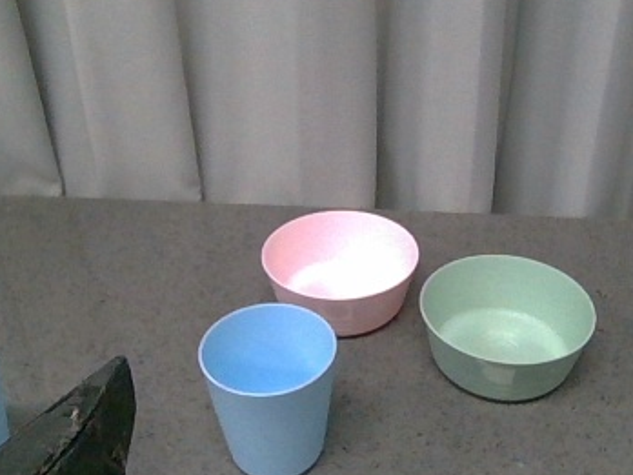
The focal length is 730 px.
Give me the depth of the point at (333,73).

~627 millimeters

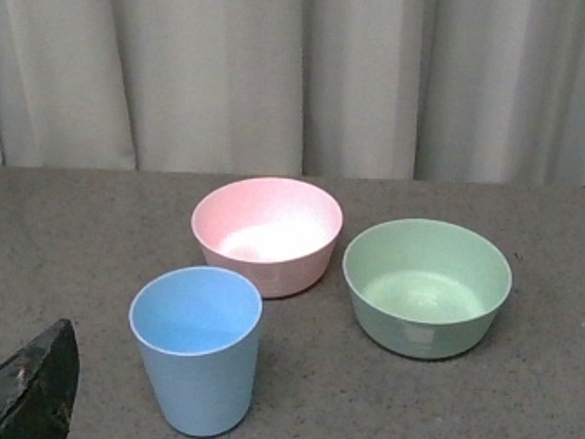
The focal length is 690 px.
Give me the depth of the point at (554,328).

~513 millimeters

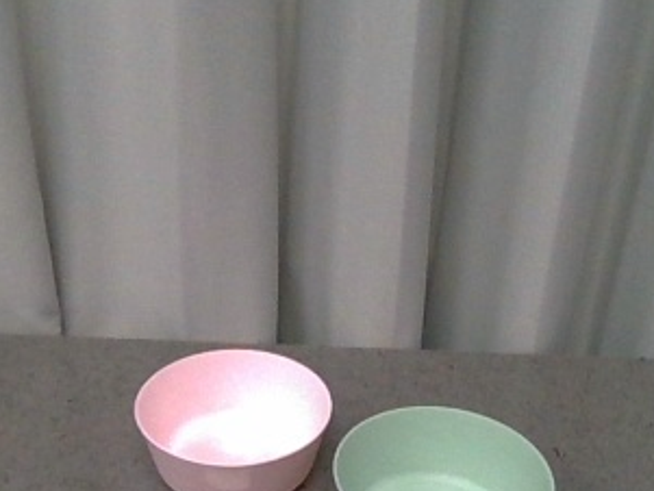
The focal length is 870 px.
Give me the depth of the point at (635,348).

~718 millimeters

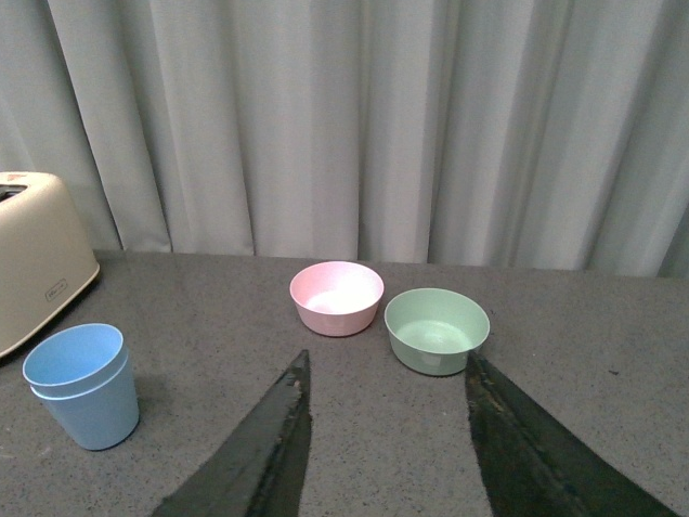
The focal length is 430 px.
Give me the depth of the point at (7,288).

~491 millimeters

